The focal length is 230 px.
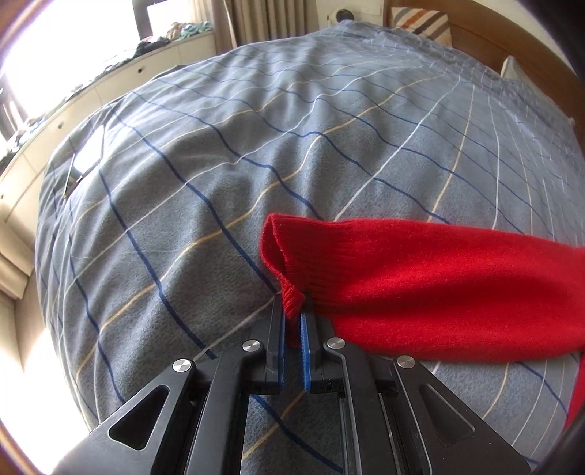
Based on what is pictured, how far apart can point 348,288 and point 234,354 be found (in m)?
0.055

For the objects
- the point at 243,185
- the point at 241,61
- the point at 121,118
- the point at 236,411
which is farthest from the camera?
the point at 241,61

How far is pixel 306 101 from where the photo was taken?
19.1 cm

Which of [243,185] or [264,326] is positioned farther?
[243,185]

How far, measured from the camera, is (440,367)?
78 millimetres

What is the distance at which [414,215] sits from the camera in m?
0.119

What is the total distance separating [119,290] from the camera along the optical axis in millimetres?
95

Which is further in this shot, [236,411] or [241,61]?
[241,61]

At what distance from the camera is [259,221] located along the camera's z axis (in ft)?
0.386

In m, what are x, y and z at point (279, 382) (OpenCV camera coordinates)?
(-0.003, 0.043, 0.060)

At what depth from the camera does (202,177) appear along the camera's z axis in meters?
0.136

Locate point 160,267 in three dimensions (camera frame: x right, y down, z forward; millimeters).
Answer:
(-65, 13, 101)

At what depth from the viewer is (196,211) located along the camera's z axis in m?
0.120

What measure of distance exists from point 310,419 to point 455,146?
0.237 metres

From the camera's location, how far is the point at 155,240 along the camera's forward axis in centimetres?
11.1

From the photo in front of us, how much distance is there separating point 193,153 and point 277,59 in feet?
0.942

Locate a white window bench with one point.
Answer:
(91, 95)

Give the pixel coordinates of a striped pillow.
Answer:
[420,22]

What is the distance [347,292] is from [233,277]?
53mm
